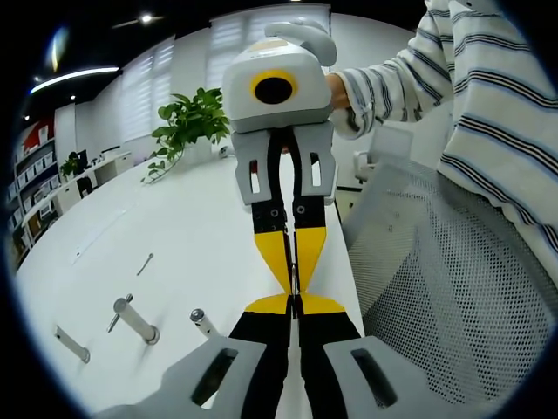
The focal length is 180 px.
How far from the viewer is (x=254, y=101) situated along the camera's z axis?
0.101 m

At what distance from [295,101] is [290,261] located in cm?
10.8

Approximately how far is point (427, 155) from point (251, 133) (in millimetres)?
2585

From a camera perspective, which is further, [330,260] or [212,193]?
[212,193]

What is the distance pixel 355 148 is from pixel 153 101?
3358mm

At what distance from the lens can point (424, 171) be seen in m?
0.216

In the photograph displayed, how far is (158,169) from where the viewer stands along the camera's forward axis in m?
0.554

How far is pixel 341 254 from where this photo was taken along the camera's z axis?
0.277 metres

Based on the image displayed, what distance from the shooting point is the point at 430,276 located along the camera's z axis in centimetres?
16.0

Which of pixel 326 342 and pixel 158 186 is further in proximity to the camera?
pixel 158 186

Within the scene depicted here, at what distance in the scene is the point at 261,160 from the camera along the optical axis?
134 mm

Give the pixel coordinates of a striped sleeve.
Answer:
(398, 90)

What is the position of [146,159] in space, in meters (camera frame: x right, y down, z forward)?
(-2.676, -1.000, 2.531)

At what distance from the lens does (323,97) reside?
0.346 feet

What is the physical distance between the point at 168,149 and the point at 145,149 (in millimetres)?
2982

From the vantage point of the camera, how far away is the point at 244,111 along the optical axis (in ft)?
0.357

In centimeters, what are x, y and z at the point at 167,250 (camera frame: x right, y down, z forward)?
(-21.5, 6.5, 26.4)

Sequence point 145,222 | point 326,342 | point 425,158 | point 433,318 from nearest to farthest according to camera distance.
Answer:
point 326,342, point 433,318, point 145,222, point 425,158
